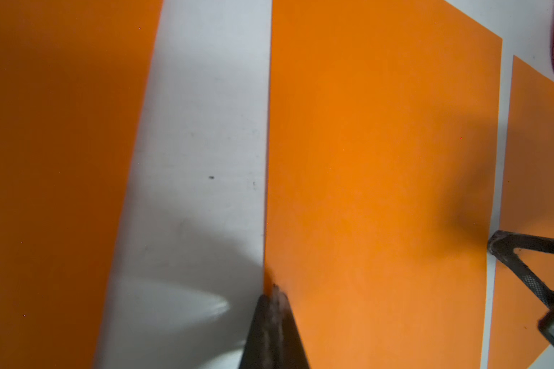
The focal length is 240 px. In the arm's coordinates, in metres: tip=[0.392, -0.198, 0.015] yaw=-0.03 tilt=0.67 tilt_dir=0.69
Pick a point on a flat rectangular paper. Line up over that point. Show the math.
Flat rectangular paper: pixel (375, 180)
Going straight down, the gripper lands at: (268, 301)
Error right in the image: about 0.063 m
Error up in the image: about 0.043 m
Image right, in the arm's axes = (cos(yaw), sin(yaw)) = (cos(-0.03), sin(-0.03)) = (1.000, -0.030)
Image up, in the arm's axes = (-sin(yaw), cos(yaw)) = (0.030, 1.000)
Move = error right * image right + error up * image up = 0.063 * (1.000, -0.030) + 0.043 * (0.030, 1.000) = (0.064, 0.041) m
Target = tip + move = (0.392, -0.198) + (0.064, 0.041) = (0.456, -0.157) m
Length of the move = sqrt(0.064^2 + 0.041^2) = 0.076 m
Lined up before the move (within 0.02 m)? 0.076 >= 0.02, so no
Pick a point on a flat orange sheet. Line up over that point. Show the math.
Flat orange sheet: pixel (531, 180)
Going straight down, the gripper lands at: (268, 301)
Error right in the image: about 0.297 m
Error up in the image: about 0.030 m
Image right, in the arm's axes = (cos(yaw), sin(yaw)) = (cos(-0.03), sin(-0.03)) = (1.000, -0.030)
Image up, in the arm's axes = (-sin(yaw), cos(yaw)) = (0.030, 1.000)
Move = error right * image right + error up * image up = 0.297 * (1.000, -0.030) + 0.030 * (0.030, 1.000) = (0.298, 0.021) m
Target = tip + move = (0.392, -0.198) + (0.298, 0.021) = (0.690, -0.177) m
Length of the move = sqrt(0.298^2 + 0.021^2) = 0.299 m
Lined up before the move (within 0.02 m)? 0.299 >= 0.02, so no
